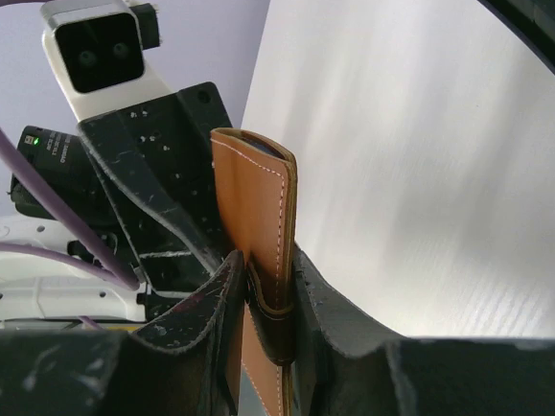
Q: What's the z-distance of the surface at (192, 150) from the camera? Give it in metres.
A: 0.197 metres.
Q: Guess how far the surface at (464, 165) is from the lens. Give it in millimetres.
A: 240 millimetres.
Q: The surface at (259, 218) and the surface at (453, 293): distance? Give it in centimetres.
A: 16.7 centimetres.
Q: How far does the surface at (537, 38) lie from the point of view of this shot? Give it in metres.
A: 0.168 metres.
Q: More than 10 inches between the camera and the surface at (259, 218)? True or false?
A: False.
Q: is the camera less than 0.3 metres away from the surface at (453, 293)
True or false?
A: True.
